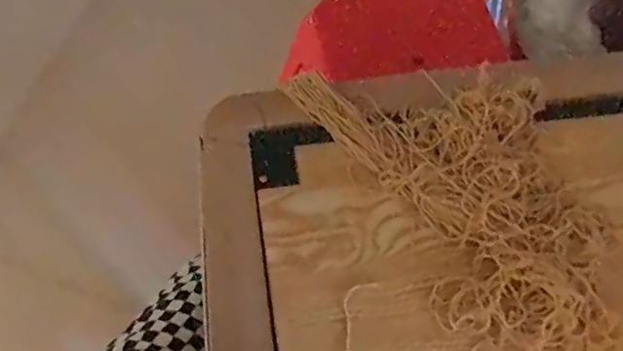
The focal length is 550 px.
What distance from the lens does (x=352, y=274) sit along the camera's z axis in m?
0.504

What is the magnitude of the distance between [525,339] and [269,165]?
0.272m

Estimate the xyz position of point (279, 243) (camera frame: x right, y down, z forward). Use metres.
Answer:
(-0.030, 0.062, 0.509)

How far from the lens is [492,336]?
483mm

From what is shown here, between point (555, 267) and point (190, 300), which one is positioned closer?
point (555, 267)

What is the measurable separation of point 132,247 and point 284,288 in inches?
11.62

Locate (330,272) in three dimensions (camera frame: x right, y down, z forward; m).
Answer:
(0.017, 0.087, 0.503)

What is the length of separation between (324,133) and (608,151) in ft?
0.961

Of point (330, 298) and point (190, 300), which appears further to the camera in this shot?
point (190, 300)

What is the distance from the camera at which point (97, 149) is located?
0.606 m

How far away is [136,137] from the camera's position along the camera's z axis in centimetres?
61.8

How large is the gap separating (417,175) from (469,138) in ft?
0.203

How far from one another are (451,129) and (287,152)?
0.158 metres

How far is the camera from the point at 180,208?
27.82 inches

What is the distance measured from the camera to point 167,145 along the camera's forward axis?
0.646m

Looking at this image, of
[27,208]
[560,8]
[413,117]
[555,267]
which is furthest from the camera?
[560,8]

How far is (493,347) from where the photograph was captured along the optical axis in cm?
48.1

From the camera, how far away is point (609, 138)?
1.932 feet

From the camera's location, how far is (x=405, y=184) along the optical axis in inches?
20.44

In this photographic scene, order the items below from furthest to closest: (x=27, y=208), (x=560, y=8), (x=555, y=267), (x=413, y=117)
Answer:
1. (x=560, y=8)
2. (x=27, y=208)
3. (x=413, y=117)
4. (x=555, y=267)

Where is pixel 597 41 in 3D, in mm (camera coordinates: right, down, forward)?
(495, -234, 989)

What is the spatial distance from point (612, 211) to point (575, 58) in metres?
0.510

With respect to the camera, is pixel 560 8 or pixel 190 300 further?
pixel 560 8
